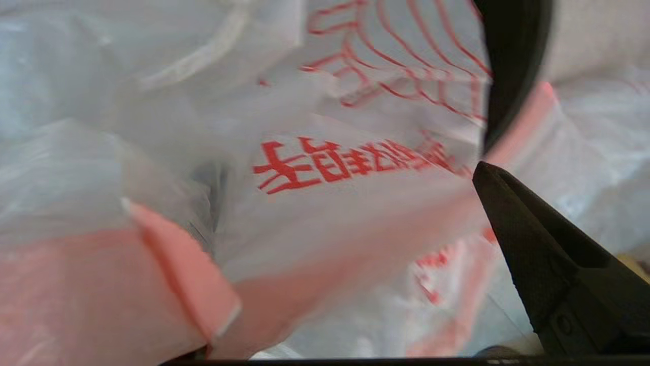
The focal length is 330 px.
[INFO] more distant of the spot at pixel 580,172 / the spot at pixel 512,55: spot at pixel 580,172
[INFO] estimated depth of the spot at pixel 612,43 (mm): 427
[INFO] point-to-point distance the spot at pixel 561,145–the spot at pixel 580,172 (mm): 35
[INFO] the spot at pixel 567,147 camera range (mm): 332
[INFO] the spot at pixel 510,118 distance from viewpoint (mm): 223
[INFO] farther from viewpoint the spot at pixel 525,47 vs the spot at pixel 561,145: spot at pixel 561,145
[INFO] the spot at pixel 525,47 to the spot at pixel 567,147 dist (mm): 173
[INFO] distance from the spot at pixel 512,55 to the spot at pixel 612,43 (mm): 338
